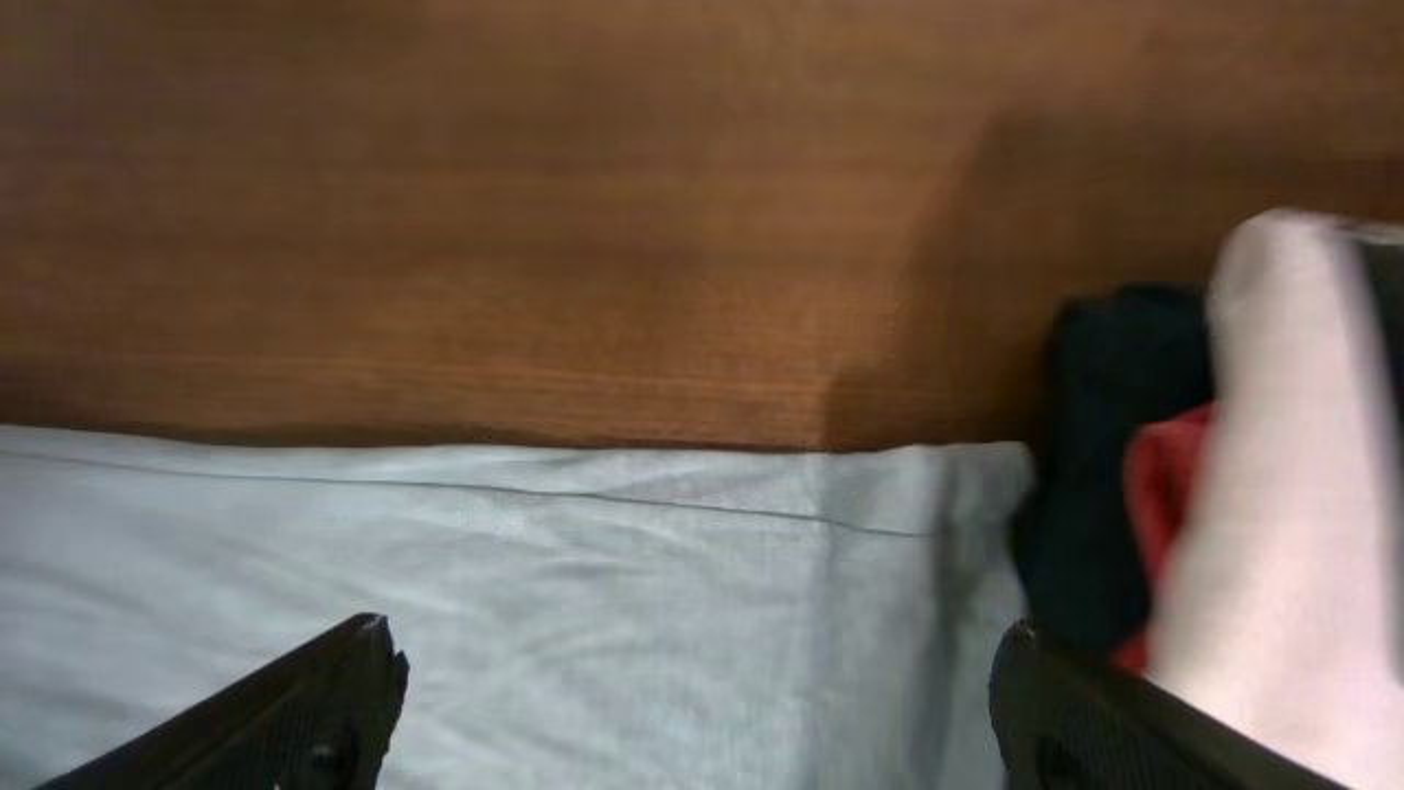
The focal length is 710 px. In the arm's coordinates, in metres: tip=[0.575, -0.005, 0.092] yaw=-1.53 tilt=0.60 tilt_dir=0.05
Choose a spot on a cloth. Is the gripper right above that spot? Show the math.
Cloth: pixel (689, 617)
Going straight down, the gripper lands at: (697, 586)
Error right in the picture ~ -0.001 m
Error up in the picture ~ -0.008 m
Picture right, in the arm's axes = (cos(yaw), sin(yaw)) = (cos(-1.53), sin(-1.53)) = (0.041, -0.999)
Picture up, in the arm's axes = (-sin(yaw), cos(yaw)) = (0.999, 0.041)
Move = error right * picture right + error up * picture up = -0.001 * (0.041, -0.999) + (-0.008) * (0.999, 0.041) = (-0.008, 0.001) m
Target = tip + move = (0.575, -0.005) + (-0.008, 0.001) = (0.567, -0.004) m
Length of the move = sqrt((-0.008)**2 + 0.001**2) = 0.008 m
Lined up (within 0.02 m)? 0.008 < 0.02, so yes
